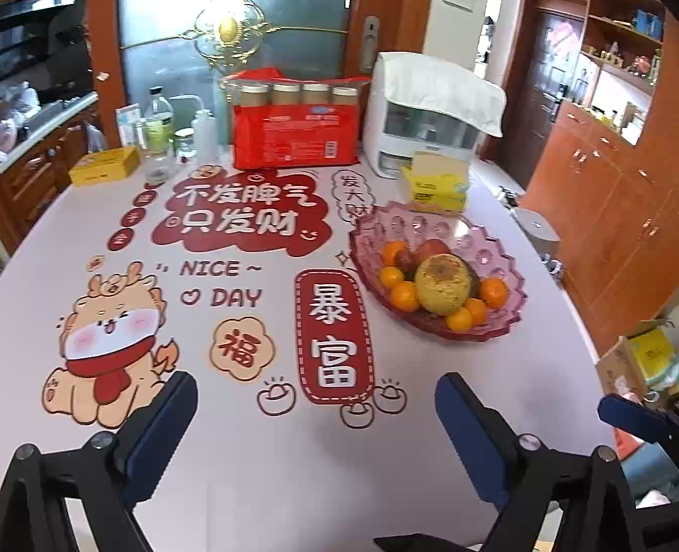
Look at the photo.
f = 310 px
Q: Depth reading at the yellow-green melon at (444, 284) in inches?
A: The estimated depth of the yellow-green melon at (444, 284) from the camera is 13.1 inches.
Q: Quick one: the surface at (565, 278) nearer the lens than the printed tablecloth at (264, 480)? Reply YES or NO.
A: NO
Q: Tell me if the surface at (445, 344) is beyond 8.7 inches from the camera. Reply YES or NO.
A: YES
Q: What's the camera depth reading for the surface at (545, 230) in inches?
A: From where the picture was taken, the surface at (545, 230) is about 53.3 inches away.
Q: i need the depth for the surface at (290, 524)
(Unit: inches)
A: Relative to the camera, the surface at (290, 524) sits at a depth of 9.1 inches.
